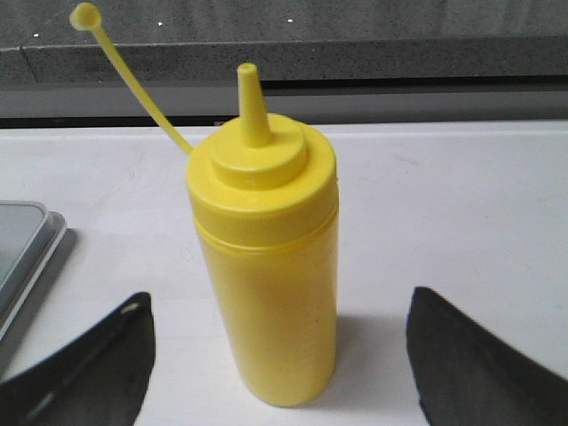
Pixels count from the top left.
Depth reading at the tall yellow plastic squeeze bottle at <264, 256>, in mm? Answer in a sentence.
The depth is 168 millimetres.
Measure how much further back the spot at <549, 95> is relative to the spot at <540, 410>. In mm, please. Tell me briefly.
by 378 millimetres
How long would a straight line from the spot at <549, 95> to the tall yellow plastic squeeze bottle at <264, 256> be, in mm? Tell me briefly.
roughly 409 millimetres
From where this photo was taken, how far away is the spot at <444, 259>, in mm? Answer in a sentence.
That's 336 millimetres.
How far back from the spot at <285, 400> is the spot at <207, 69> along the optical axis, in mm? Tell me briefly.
Approximately 180 millimetres.
